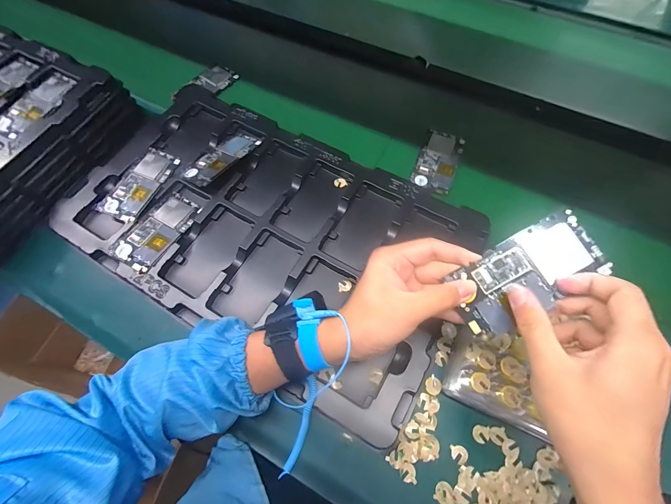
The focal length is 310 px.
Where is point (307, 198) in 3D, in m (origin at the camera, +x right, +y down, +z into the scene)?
(-0.042, -0.081, 0.470)

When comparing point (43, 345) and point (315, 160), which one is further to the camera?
point (43, 345)

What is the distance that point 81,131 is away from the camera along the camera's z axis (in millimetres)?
465

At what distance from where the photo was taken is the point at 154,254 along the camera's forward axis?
0.42 meters

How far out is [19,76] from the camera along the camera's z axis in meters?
0.49

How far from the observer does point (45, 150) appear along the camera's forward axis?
436mm

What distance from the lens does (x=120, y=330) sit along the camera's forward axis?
0.41 metres

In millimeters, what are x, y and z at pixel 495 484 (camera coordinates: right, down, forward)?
(169, 247, 329)

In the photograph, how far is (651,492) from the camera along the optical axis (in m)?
0.19

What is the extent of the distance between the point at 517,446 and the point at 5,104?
817 millimetres

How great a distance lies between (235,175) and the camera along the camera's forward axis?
1.554 feet

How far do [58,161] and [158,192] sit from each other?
0.15 metres

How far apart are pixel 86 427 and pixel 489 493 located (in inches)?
15.43

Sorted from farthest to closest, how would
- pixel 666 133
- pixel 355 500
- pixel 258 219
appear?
pixel 666 133, pixel 258 219, pixel 355 500

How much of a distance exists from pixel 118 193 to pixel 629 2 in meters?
1.14

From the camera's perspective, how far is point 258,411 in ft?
1.04

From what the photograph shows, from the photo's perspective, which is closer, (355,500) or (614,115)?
(355,500)

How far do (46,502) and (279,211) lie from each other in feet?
1.17

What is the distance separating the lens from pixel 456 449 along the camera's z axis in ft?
1.13

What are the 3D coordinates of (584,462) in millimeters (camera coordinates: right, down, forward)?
(162, 137, 201)

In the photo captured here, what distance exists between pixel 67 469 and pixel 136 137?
18.09 inches

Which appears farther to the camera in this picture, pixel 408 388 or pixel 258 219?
pixel 258 219

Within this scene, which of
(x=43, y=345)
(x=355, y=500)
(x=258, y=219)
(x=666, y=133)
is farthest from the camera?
(x=43, y=345)
